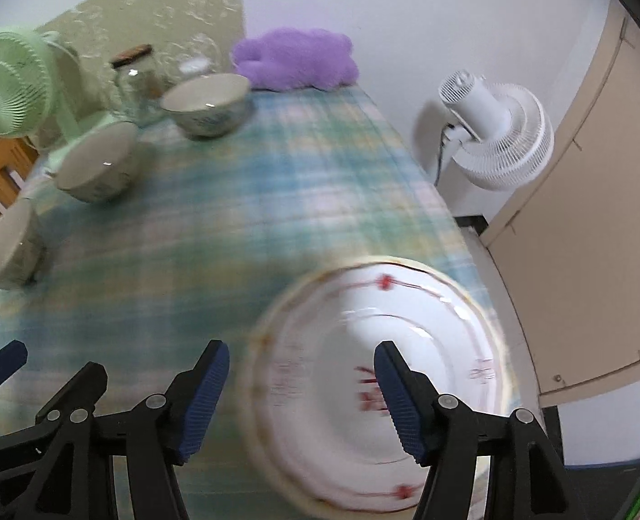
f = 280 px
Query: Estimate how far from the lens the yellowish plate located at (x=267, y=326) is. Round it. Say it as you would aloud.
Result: Nineteen centimetres
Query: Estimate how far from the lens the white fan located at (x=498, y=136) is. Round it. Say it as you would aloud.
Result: Forty-seven centimetres
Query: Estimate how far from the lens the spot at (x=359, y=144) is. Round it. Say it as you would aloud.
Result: Thirty-six centimetres
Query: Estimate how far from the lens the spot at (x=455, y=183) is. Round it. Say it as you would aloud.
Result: Ninety-five centimetres
